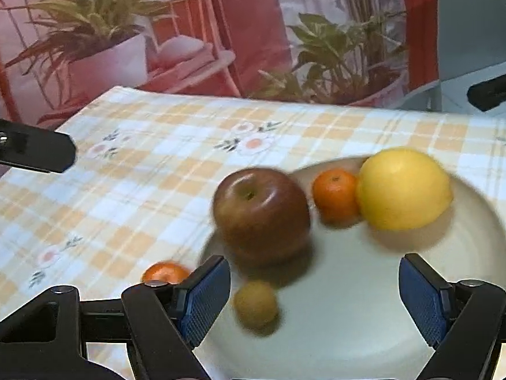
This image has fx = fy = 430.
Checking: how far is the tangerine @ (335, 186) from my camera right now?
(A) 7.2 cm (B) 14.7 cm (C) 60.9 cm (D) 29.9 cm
(D)
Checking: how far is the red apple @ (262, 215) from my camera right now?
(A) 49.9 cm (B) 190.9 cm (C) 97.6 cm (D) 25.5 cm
(D)
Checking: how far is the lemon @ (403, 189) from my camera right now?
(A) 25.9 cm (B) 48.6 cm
(A)
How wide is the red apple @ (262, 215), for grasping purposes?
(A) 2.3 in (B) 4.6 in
(A)
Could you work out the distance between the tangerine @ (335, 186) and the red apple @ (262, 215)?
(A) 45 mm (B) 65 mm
(B)
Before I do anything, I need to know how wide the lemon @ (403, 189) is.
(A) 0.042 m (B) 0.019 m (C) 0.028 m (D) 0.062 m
(D)
